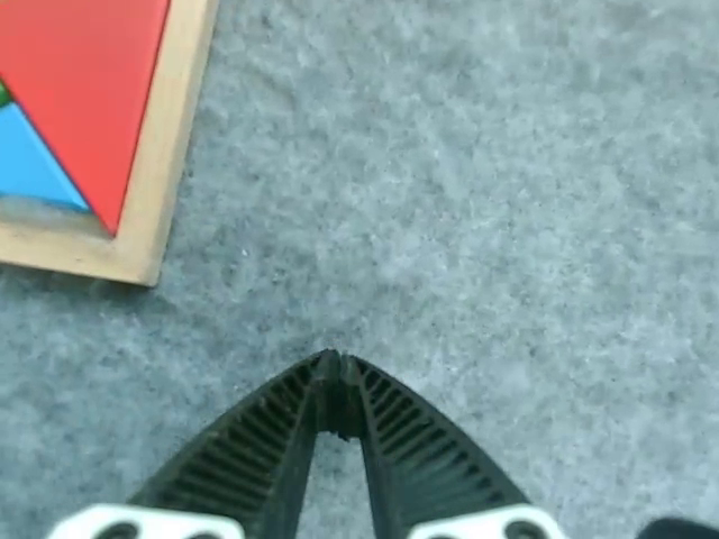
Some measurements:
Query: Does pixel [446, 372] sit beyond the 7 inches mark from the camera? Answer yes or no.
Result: No.
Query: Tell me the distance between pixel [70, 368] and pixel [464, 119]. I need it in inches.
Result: About 4.9 inches apart.
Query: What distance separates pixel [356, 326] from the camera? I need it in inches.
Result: That's 5.3 inches.
